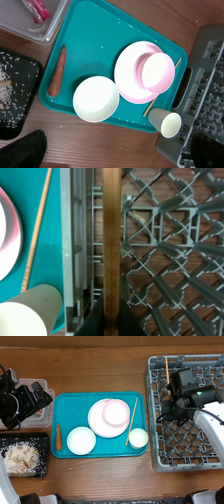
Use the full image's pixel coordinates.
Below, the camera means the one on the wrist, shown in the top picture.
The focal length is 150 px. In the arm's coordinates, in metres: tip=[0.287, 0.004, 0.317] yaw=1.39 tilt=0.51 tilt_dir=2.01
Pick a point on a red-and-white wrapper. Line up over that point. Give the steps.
Red-and-white wrapper: pixel (34, 8)
Going straight down, the gripper lands at: (66, 77)
Gap right in the picture ≈ -0.058 m
Gap up in the picture ≈ 0.146 m
Picture right, in the arm's axes = (cos(yaw), sin(yaw)) = (cos(1.39), sin(1.39)) = (0.180, 0.984)
Picture up, in the arm's axes = (-sin(yaw), cos(yaw)) = (-0.984, 0.180)
Move = gap right × picture right + gap up × picture up = -0.058 × (0.180, 0.984) + 0.146 × (-0.984, 0.180) = (-0.154, -0.031) m
Target = tip + move = (0.287, 0.004) + (-0.154, -0.031) = (0.133, -0.027) m
Distance to move = √((-0.154)² + (-0.031)²) = 0.157 m
Lined up to begin with (within 0.02 m)? 0.157 ≥ 0.02, so no
